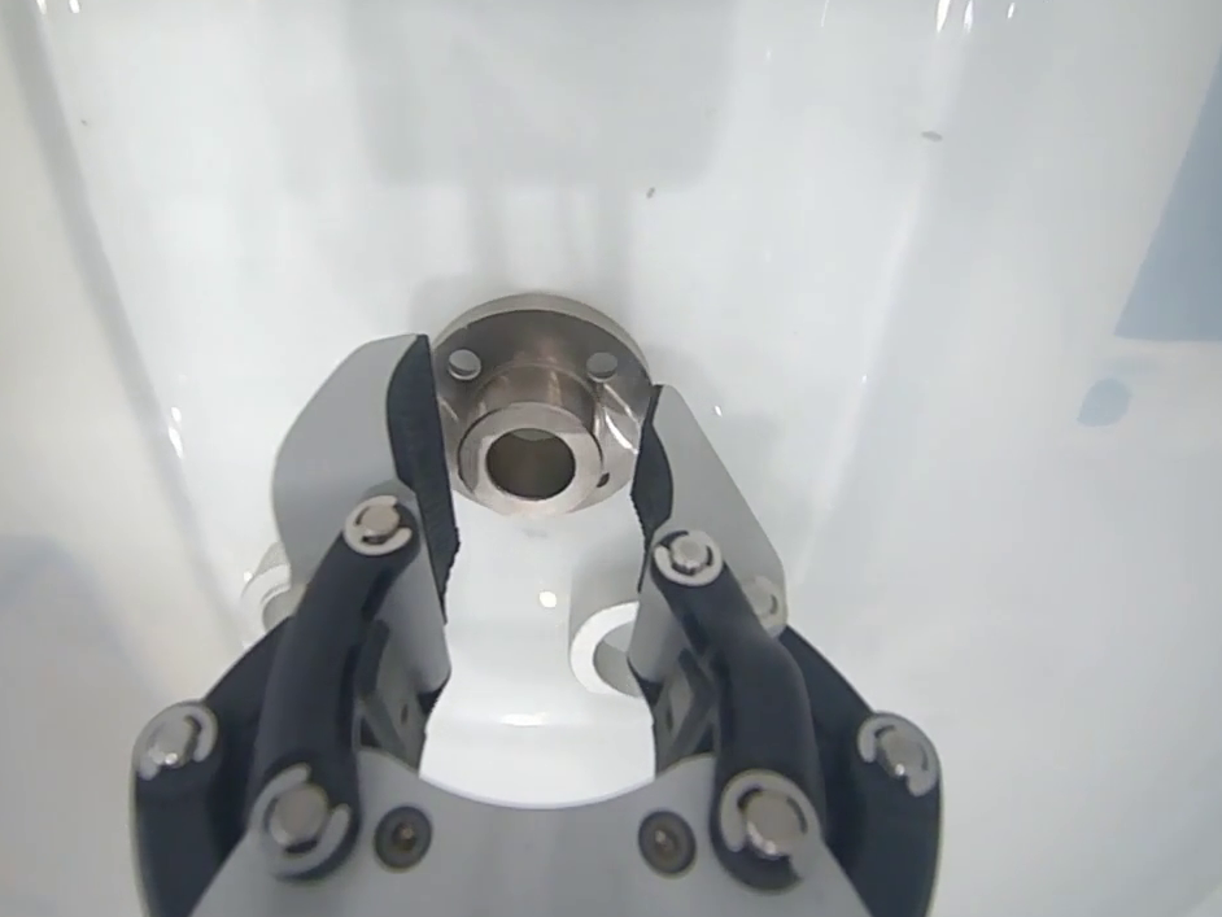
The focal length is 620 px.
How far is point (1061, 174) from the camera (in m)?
0.12
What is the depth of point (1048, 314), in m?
0.13
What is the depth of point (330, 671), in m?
0.07
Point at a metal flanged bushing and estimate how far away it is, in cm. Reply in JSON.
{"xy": [546, 394], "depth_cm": 12.6}
